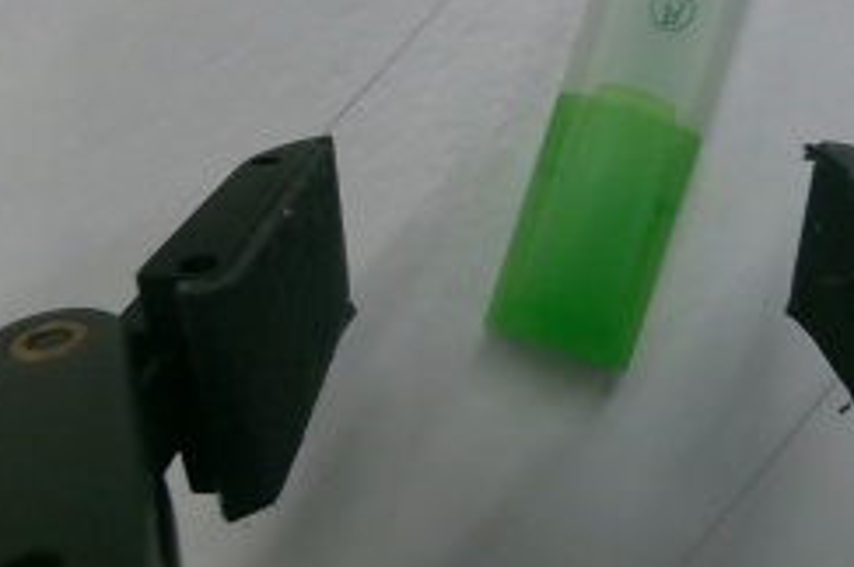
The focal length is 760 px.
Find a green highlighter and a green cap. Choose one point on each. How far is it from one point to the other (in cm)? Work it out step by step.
Green highlighter: pixel (631, 113), depth ≈ 11.7 cm
Green cap: pixel (610, 173), depth ≈ 11.7 cm
Gap across the image ≈ 1.0 cm
Depth gap = 11.7 − 11.7 = 0.0 cm
Total distance = √(gap across the image² + depth gap²) = √(1.0² + 0.0²) = 1.0 cm
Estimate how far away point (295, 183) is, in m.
0.094
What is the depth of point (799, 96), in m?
0.131
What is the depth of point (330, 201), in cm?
10.5
